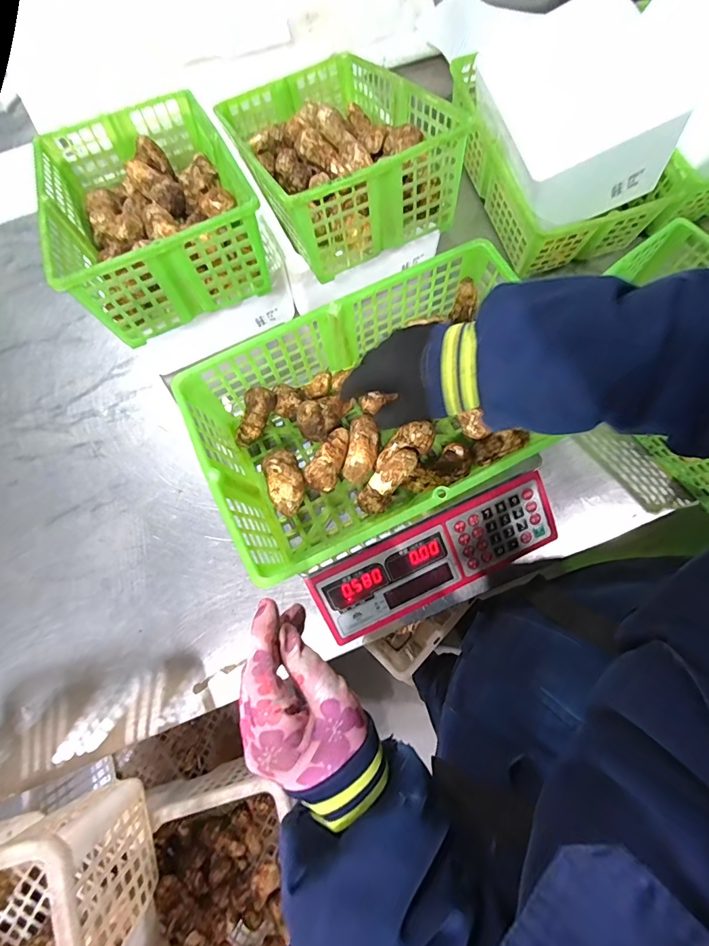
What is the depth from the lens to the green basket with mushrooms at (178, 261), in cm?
49.3
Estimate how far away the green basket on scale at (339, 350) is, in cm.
41.3
